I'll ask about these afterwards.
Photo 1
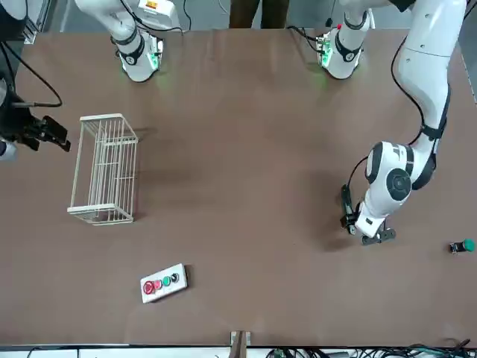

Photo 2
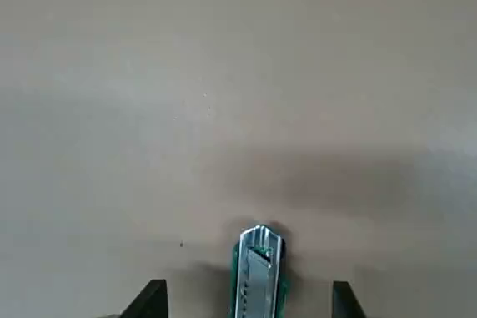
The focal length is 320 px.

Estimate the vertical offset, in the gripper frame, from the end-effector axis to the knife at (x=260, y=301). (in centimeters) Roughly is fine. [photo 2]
1 down

